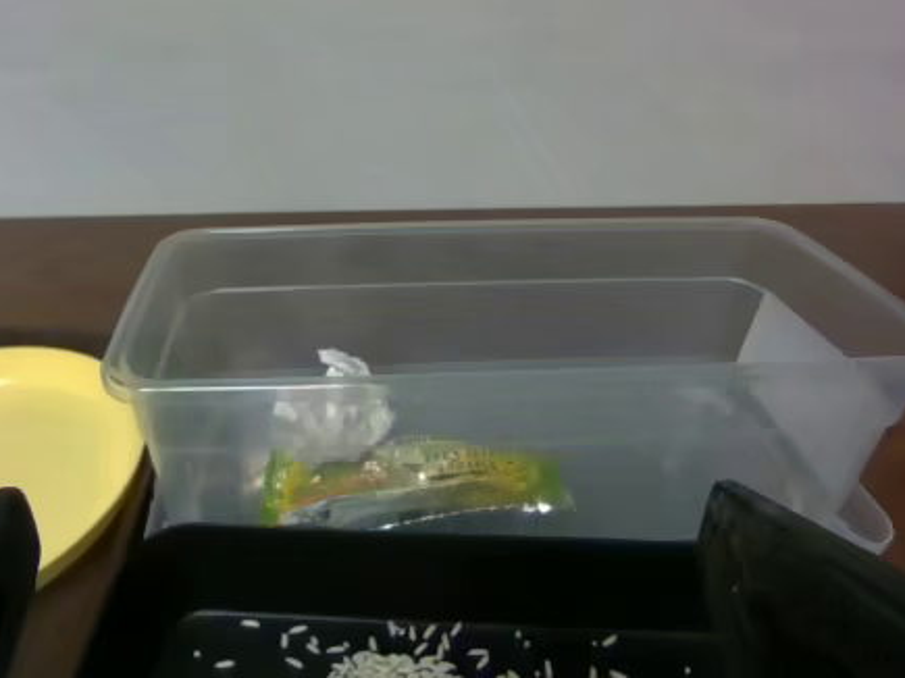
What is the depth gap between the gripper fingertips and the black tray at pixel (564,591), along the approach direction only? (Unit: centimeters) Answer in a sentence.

The fingertips would draw level with the black tray at pixel (564,591) after a forward move of 11.4 centimeters.

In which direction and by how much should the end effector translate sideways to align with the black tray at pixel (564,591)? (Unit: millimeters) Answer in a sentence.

Measured sideways from the fingers, the position of the black tray at pixel (564,591) is 79 millimeters to the right.

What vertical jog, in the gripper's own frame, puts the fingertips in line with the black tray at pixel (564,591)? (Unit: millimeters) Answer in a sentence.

The up/down offset of the black tray at pixel (564,591) from the tool axis, in the tool frame, is 134 millimeters down.

